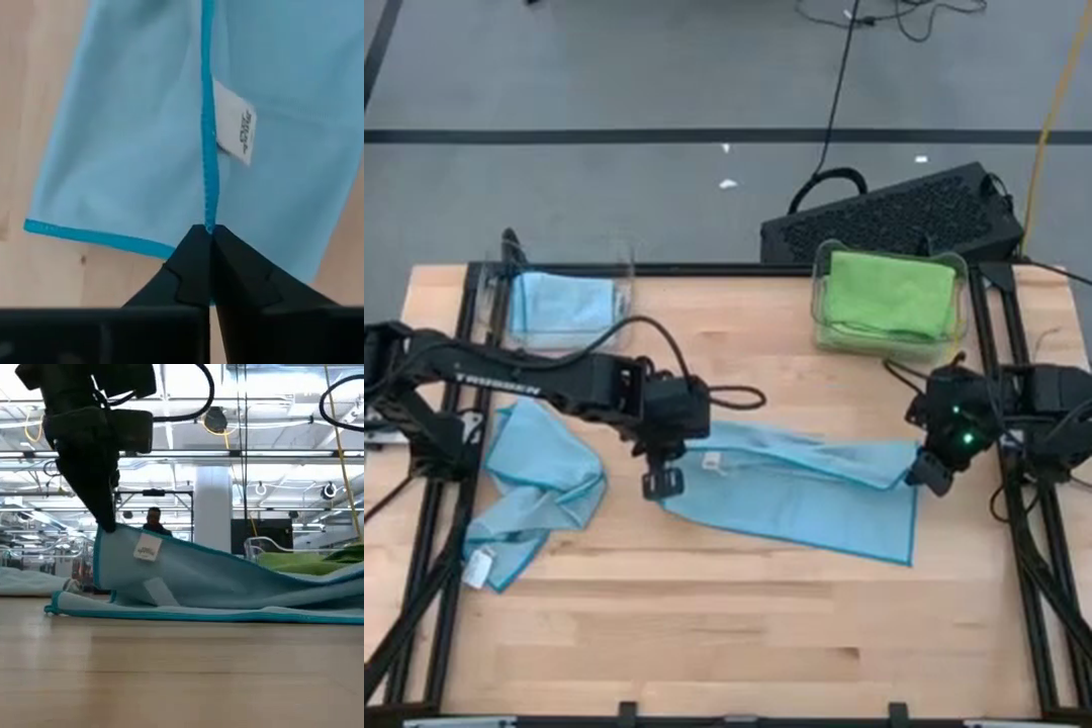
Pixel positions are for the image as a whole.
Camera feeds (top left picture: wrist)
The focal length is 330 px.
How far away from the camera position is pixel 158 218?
186 millimetres

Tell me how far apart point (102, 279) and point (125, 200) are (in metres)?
0.050

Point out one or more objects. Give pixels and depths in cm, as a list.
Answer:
- white label [235, 137]: 18.8 cm

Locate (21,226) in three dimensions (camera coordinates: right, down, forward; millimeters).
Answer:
(-95, 27, 191)

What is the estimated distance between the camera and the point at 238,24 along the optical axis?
0.639 ft

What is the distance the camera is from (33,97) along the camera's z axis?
19.2 centimetres

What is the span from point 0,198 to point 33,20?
0.107 m

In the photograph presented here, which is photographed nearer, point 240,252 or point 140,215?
point 240,252

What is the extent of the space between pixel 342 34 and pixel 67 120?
17.2 centimetres

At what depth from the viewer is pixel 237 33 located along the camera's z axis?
195mm

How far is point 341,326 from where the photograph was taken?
0.116 ft

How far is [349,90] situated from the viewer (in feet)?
0.650

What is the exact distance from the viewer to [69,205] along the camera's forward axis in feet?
0.614

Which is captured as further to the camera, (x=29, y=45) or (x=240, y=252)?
(x=29, y=45)

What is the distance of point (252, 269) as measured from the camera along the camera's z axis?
2.89 inches

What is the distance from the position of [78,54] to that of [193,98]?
0.233ft

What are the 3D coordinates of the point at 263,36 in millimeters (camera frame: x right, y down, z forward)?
(49, -87, 196)
